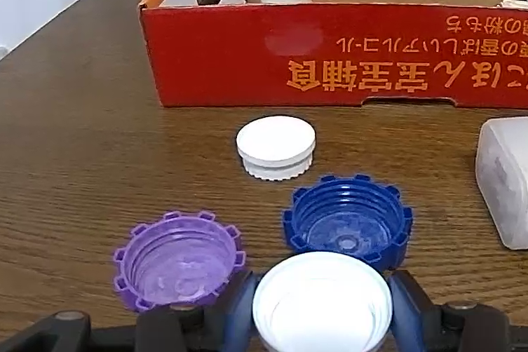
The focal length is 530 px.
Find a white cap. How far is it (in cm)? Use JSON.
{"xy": [321, 308], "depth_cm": 13.6}
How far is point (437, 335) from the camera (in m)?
0.103
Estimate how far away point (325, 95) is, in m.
0.318
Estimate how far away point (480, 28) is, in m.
0.285
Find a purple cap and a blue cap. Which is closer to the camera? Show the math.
Purple cap: pixel (177, 257), depth ≈ 20.1 cm
Blue cap: pixel (356, 217), depth ≈ 22.3 cm
Compare the depths: 20.1 < 22.3
Answer: purple cap
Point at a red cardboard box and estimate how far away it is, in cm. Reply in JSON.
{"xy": [403, 17], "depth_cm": 28.3}
